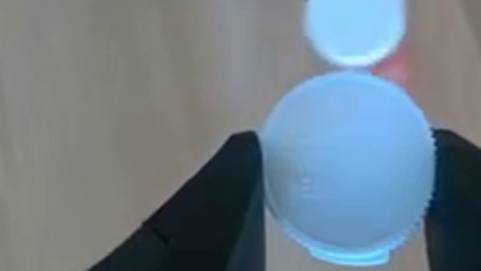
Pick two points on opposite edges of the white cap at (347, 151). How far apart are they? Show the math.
Actual size ~ 2.7 cm
Edge pixels: (347, 72), (347, 263)
Apparent size = 263 - 72 = 191 px
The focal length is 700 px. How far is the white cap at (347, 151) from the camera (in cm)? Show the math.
Depth = focal length * actual size / apparent size = 700 * 2.7 / 191 = 9.9 cm
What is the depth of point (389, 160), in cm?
10.0
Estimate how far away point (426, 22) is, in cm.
24.8
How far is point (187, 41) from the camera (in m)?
0.269
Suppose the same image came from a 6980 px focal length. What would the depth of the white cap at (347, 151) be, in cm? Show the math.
Depth = focal length * actual size / apparent size = 6980 * 2.7 / 191 = 98.7 cm
